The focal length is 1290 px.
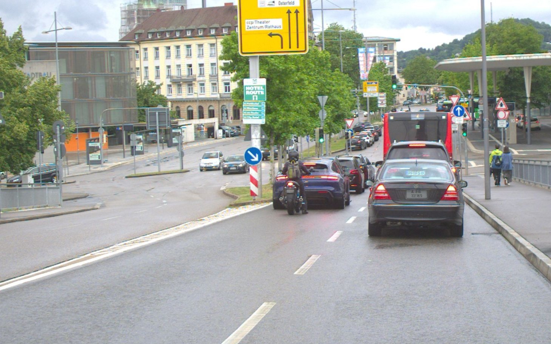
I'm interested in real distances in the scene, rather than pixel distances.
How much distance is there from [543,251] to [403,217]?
4.93 m

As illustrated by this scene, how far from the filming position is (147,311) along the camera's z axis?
40.1ft

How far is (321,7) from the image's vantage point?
43.0 m

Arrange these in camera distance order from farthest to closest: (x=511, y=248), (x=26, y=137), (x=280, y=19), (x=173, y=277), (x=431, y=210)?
(x=26, y=137) → (x=280, y=19) → (x=431, y=210) → (x=511, y=248) → (x=173, y=277)

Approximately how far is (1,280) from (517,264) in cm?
678

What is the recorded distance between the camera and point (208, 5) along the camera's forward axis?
42842 millimetres

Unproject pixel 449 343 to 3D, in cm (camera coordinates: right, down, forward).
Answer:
(137, 135, 1019)

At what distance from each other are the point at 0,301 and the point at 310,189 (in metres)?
19.8

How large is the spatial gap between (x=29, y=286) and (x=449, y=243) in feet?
29.6

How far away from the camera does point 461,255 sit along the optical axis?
61.9ft

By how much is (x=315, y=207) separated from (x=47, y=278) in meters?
17.7

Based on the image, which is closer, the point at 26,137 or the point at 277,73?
the point at 277,73

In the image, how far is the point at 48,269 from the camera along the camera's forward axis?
55.5 feet

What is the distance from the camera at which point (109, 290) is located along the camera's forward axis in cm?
1386

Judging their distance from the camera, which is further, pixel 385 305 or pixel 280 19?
pixel 280 19

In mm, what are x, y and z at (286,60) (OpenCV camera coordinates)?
(422, -4448, 52087)

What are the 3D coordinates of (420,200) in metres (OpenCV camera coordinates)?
(2.47, 0.49, 22.09)

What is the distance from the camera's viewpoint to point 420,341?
1026 cm

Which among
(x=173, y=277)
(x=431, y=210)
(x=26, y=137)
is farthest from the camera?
(x=26, y=137)

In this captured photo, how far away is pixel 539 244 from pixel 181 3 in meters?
25.6

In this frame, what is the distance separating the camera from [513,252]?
19.3m

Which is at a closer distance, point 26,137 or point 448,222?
point 448,222

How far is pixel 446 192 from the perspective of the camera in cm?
2214
